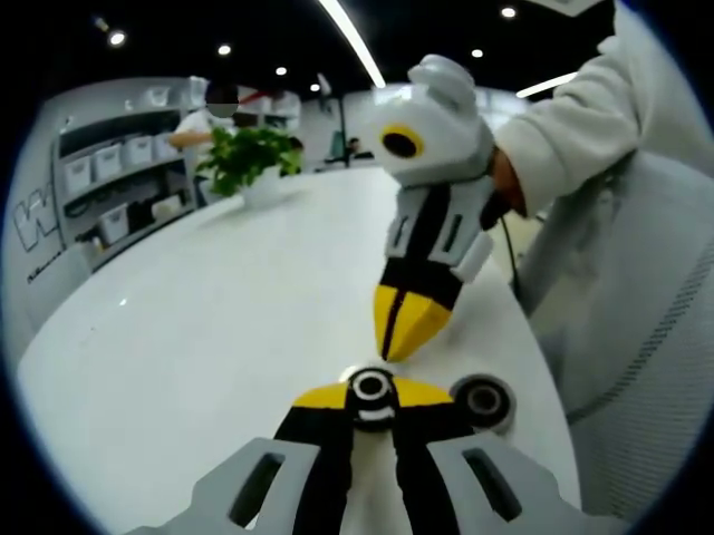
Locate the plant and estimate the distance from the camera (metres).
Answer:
(251, 161), 0.603 metres

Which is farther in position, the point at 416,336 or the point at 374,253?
the point at 374,253

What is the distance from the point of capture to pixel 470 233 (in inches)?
4.91

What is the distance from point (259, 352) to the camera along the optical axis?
0.561 feet

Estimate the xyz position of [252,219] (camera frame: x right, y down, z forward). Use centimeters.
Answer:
(-30.3, -14.7, 57.8)

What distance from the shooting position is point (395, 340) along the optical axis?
0.455ft

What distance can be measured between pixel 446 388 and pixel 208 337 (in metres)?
0.211

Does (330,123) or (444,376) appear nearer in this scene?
(444,376)

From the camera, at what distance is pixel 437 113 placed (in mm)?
105

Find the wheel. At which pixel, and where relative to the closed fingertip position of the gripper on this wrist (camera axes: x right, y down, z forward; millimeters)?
(372, 387), offset (0, 2, 0)

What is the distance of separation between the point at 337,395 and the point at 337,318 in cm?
11.4

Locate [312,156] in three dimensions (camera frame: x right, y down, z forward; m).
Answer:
(-1.133, -2.529, 4.611)

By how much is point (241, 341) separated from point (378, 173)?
1236 millimetres

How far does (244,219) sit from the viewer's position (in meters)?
0.595

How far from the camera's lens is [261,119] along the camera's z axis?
105.16 inches

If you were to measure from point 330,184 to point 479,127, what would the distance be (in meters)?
0.959

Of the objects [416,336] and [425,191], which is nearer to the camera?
[416,336]

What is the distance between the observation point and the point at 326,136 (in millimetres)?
4389

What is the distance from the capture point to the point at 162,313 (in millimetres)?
220
